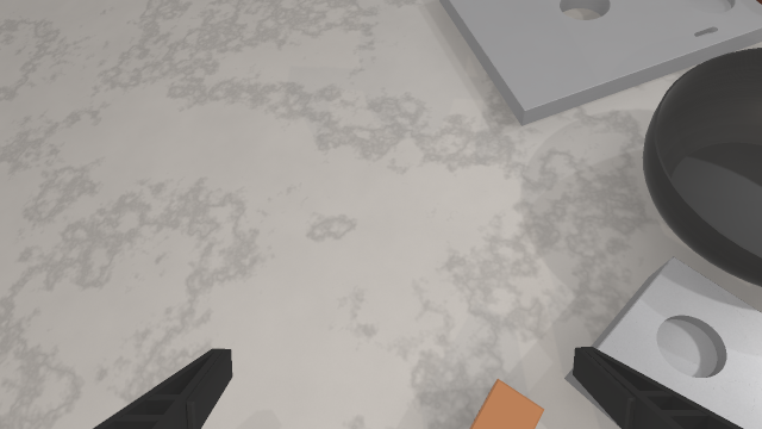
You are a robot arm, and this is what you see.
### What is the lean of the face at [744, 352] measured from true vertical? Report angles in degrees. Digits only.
90

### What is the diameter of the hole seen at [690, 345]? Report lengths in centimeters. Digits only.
2.7

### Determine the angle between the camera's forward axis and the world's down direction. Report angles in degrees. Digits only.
30

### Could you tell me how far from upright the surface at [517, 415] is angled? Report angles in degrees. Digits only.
90

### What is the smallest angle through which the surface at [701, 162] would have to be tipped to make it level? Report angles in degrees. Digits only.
0

